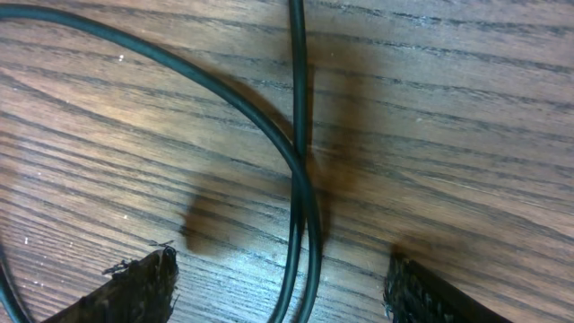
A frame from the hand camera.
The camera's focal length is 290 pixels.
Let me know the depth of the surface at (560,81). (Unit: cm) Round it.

About 8 centimetres

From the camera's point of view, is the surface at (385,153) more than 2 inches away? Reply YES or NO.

YES

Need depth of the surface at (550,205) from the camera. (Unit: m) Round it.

About 0.09 metres

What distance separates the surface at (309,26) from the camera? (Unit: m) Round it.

About 0.08 metres

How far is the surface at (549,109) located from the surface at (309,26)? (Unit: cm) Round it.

About 7 centimetres

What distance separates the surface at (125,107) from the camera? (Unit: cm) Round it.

About 10 centimetres

